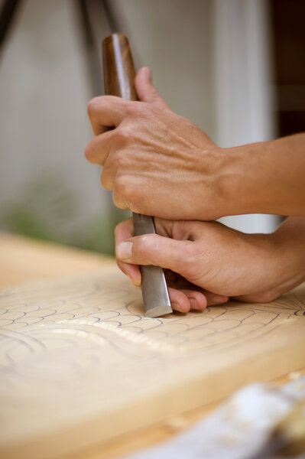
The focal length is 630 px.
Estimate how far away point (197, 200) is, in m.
0.492
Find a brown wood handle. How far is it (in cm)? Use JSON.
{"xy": [118, 67], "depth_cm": 56.1}
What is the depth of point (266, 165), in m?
0.451
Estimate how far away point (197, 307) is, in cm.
49.9
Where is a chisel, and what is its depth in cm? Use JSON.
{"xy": [141, 224], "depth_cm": 52.2}
